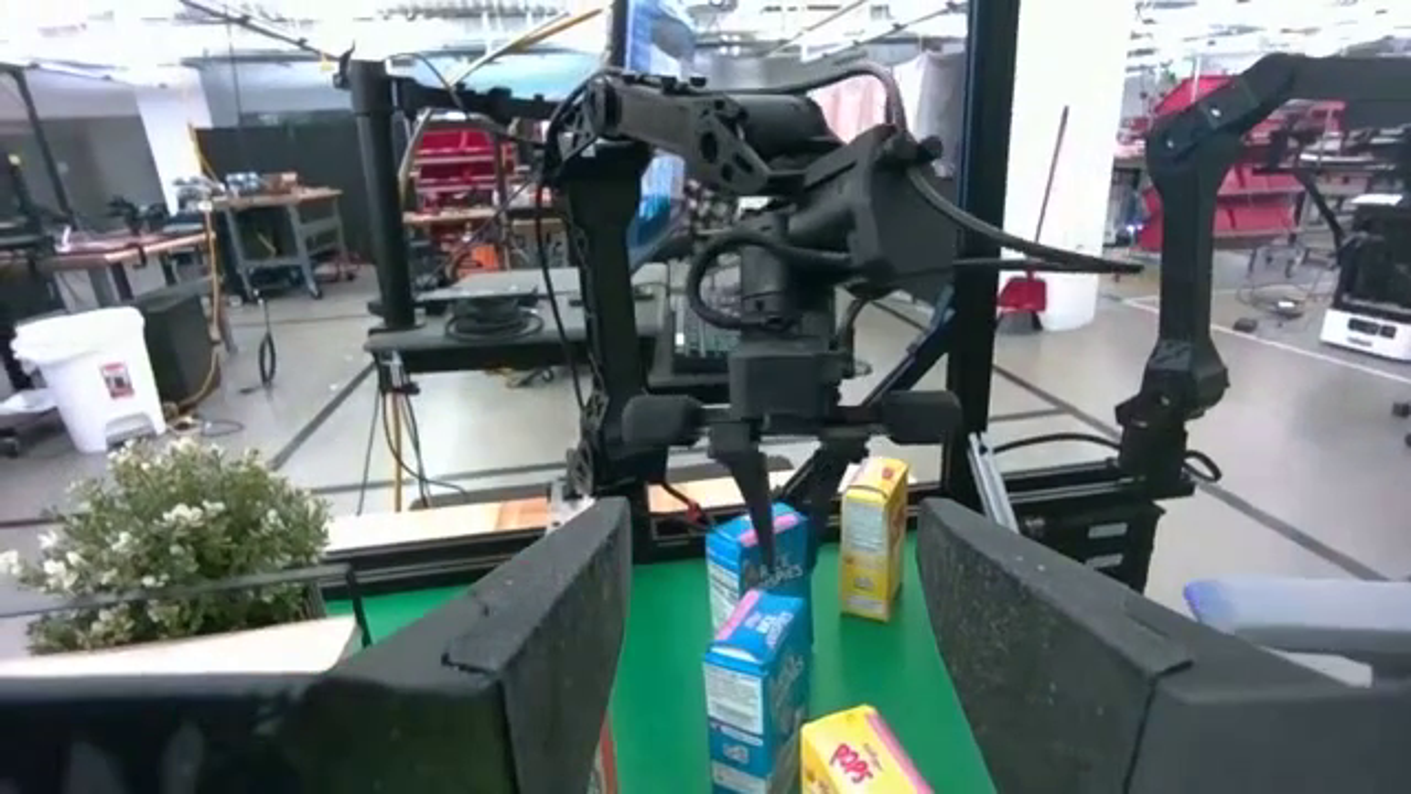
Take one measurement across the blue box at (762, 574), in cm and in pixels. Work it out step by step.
Actual span ~ 8.3 cm
Edges: (708, 574), (810, 574)
Apparent span = 810 - 708 = 102 px
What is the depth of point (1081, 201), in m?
4.301
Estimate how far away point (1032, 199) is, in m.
4.288
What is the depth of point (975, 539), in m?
0.088
